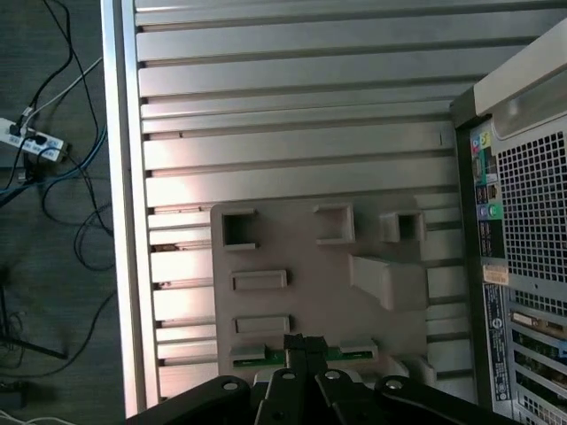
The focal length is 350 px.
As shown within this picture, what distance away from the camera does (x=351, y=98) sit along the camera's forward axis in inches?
14.93

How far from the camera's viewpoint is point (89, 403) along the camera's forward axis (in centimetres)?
116.6

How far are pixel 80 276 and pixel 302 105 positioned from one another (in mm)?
1114

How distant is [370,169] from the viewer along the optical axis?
37.6cm

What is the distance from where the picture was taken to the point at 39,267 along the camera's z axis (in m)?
1.175

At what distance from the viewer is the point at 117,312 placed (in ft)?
3.858

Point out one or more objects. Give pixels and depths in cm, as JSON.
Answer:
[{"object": "slatted metal table", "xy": [292, 115], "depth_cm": 37.6}, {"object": "grey fixture plate", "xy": [302, 266], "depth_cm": 36.4}]

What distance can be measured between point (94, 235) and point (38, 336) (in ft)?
1.275

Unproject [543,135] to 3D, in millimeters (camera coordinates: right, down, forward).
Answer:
(200, -63, 265)

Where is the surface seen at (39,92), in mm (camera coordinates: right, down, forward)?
(-841, -434, 1202)

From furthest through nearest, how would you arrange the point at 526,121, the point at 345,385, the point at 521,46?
1. the point at 521,46
2. the point at 526,121
3. the point at 345,385

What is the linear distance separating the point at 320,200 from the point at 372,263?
109 millimetres

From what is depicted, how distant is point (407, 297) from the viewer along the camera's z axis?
22.8 cm

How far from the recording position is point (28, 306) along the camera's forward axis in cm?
117.0

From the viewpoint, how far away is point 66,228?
3.881ft

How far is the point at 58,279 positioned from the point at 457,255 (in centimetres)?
124.9

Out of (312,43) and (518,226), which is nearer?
(518,226)

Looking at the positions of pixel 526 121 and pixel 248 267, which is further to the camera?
pixel 248 267
